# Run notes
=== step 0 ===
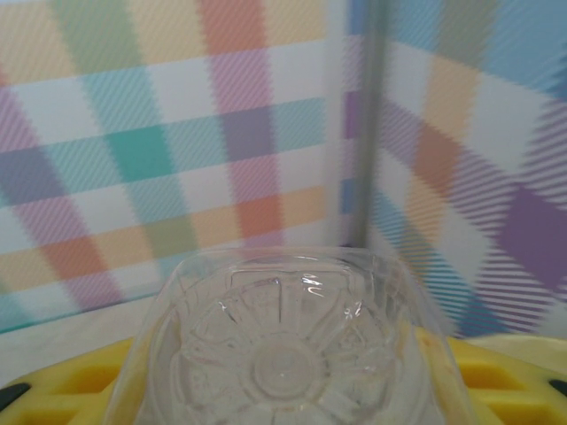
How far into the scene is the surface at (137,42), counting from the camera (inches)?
18.1 inches
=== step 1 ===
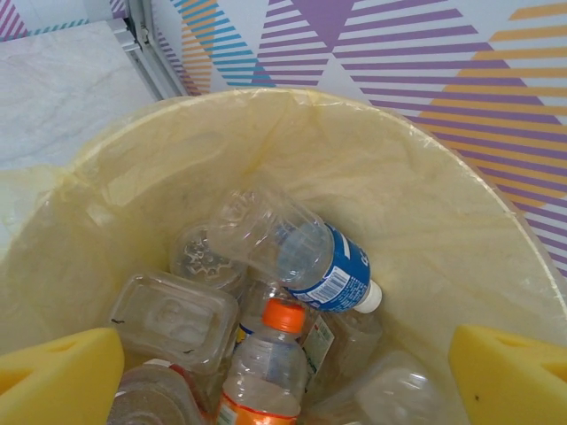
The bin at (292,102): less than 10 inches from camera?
Yes
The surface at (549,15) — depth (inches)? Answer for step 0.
11.6 inches
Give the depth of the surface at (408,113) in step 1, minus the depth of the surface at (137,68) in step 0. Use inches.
-9.4 inches
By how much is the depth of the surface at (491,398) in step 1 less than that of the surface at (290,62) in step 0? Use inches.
17.9 inches
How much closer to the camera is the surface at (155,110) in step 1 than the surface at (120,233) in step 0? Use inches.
18.2 inches
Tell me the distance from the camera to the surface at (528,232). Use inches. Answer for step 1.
7.3 inches
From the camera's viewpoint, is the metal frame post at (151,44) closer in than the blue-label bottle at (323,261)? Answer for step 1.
No
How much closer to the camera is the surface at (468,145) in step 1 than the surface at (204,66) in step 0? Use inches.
11.3 inches
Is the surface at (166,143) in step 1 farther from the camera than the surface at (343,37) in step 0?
No
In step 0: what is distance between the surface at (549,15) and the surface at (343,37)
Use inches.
11.3 inches
